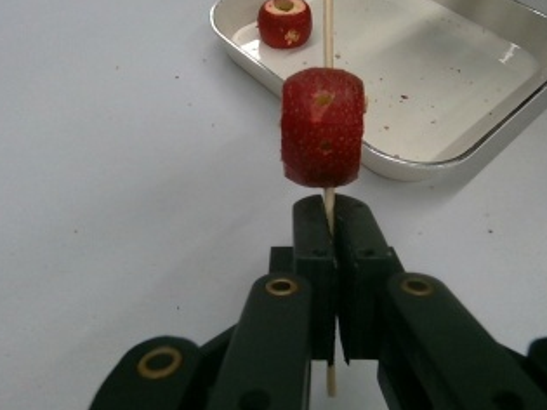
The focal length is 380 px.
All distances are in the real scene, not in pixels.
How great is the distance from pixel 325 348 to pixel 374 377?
0.049 meters

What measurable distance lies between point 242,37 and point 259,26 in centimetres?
1.4

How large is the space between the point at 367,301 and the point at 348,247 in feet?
0.038

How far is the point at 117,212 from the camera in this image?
0.149 meters

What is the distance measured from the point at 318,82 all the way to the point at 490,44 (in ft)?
0.621

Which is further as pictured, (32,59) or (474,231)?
(32,59)

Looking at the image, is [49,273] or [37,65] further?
[37,65]

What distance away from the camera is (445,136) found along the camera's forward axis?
16.9 centimetres

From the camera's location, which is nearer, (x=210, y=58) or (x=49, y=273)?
(x=49, y=273)

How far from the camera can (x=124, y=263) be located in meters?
0.137

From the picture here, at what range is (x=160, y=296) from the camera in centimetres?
13.0

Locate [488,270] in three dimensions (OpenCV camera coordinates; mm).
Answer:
(80, 24, 136)

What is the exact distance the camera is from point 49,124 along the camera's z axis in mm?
174

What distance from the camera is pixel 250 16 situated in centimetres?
21.4

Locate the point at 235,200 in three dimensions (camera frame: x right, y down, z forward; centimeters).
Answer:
(-1.5, -0.2, 15.2)

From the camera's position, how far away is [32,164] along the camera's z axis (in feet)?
0.530

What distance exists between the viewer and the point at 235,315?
0.126 m
